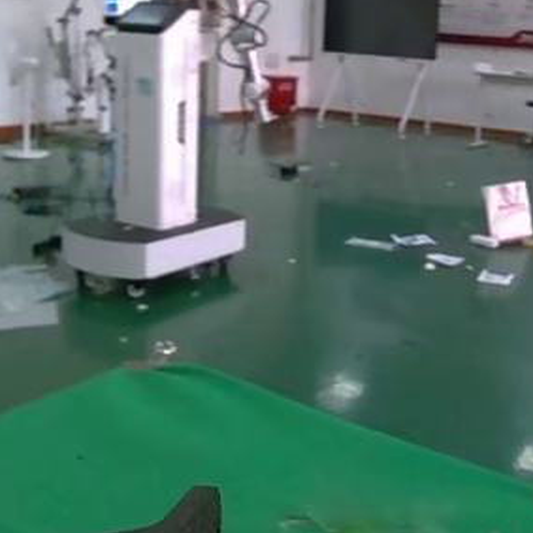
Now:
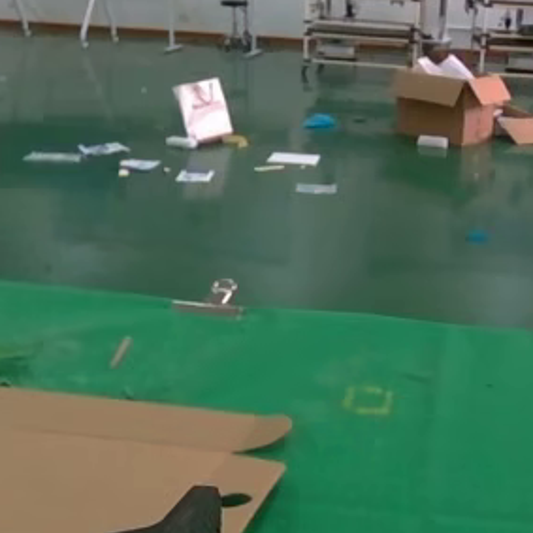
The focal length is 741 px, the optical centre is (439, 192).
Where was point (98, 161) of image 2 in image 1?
[408, 251]
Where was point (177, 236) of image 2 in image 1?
[474, 338]
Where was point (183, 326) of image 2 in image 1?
out of view
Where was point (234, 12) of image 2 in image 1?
out of view
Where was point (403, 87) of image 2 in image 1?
out of view
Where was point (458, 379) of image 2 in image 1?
out of view
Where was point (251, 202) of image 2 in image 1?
out of view
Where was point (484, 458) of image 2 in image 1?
out of view
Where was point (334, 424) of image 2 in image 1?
out of view
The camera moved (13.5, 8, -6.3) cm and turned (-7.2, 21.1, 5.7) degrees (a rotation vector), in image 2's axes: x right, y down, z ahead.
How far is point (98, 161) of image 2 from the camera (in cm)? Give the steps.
Same point in image 1: (408, 251)
Lens distortion: small
Corrected for the turn = (408, 251) rotated by (7.2, -21.1, -5.7) degrees = (119, 175)
Disparity in x = 119 - 98 = 21 px
Pixels from centre = 119 - 439 = -320 px
Depth = (focal length · move right - pixels from centre · move ahead) / disparity = (741 · 13.5 - (-320) · (-6.3)) / 21 = (10003.5 - 2016) / 21 = 7987.5 / 21 = 380.4 cm
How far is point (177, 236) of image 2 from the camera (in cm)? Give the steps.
Same point in image 1: (474, 338)
Lens distortion: small
Corrected for the turn = (474, 338) rotated by (7.2, -21.1, -5.7) degrees = (205, 257)
Disparity in x = 205 - 177 = 28 px
Pixels from centre = 205 - 439 = -234 px
Depth = (focal length · move right - pixels from centre · move ahead) / disparity = (741 · 13.5 - (-234) · (-6.3)) / 28 = (10003.5 - 1474.2) / 28 = 8529.3 / 28 = 304.6 cm
